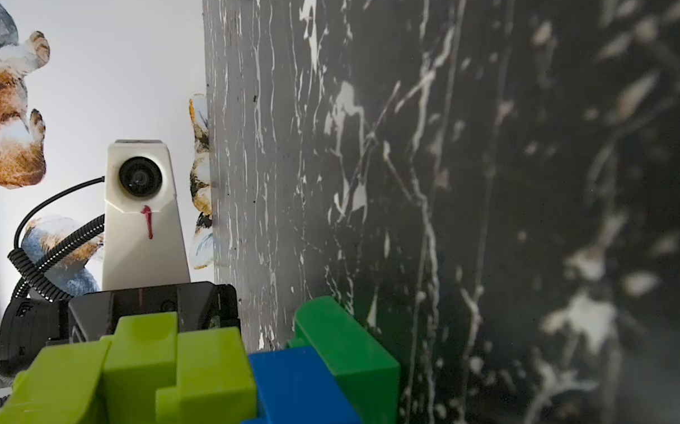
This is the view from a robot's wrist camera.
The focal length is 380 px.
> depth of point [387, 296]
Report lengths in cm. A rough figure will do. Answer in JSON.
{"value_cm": 10}
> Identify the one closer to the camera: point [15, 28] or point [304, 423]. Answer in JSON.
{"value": "point [304, 423]"}
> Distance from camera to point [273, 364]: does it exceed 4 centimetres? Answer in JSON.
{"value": true}
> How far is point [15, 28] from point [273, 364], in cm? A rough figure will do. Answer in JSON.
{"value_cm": 71}
